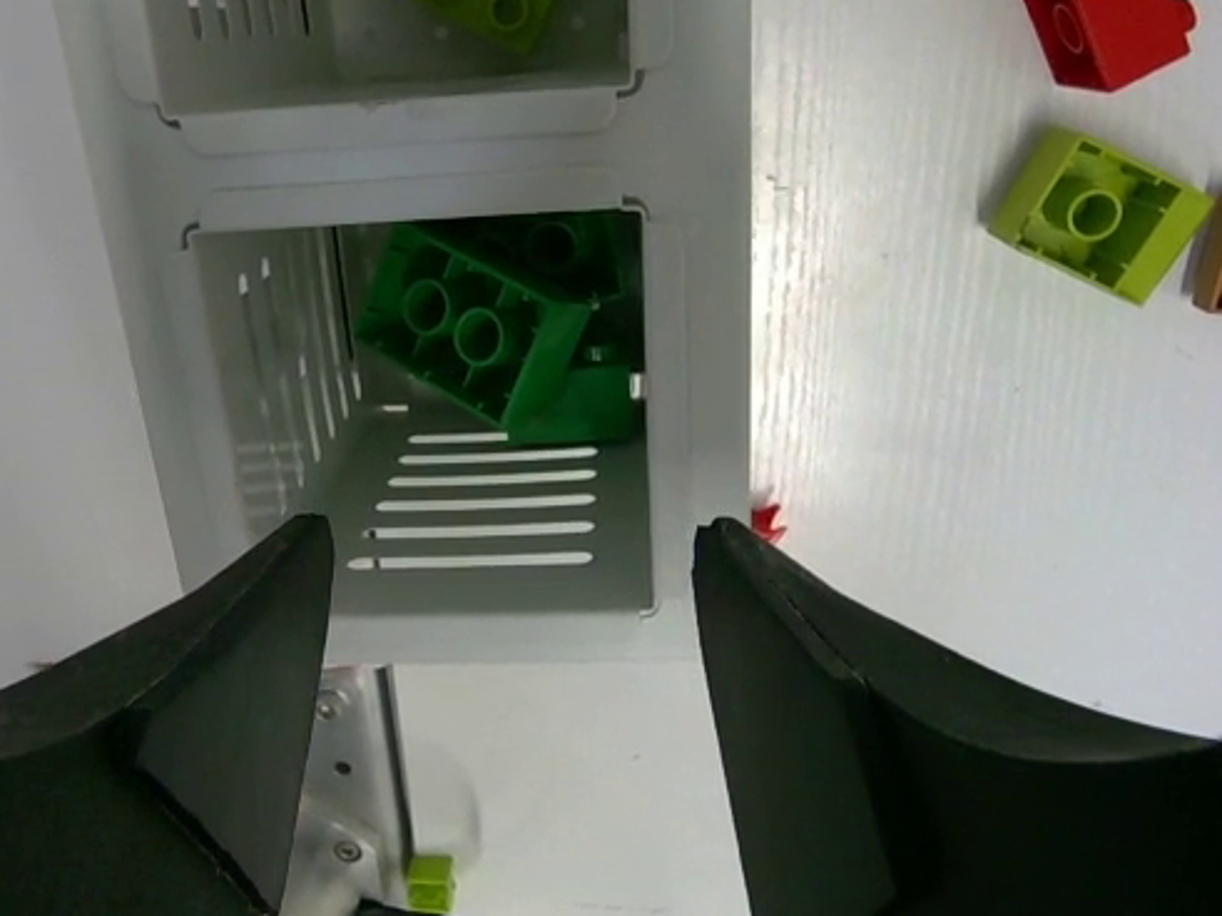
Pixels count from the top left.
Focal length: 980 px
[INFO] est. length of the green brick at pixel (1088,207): 0.045 m
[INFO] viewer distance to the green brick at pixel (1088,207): 0.253 m
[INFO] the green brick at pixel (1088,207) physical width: 0.032 m
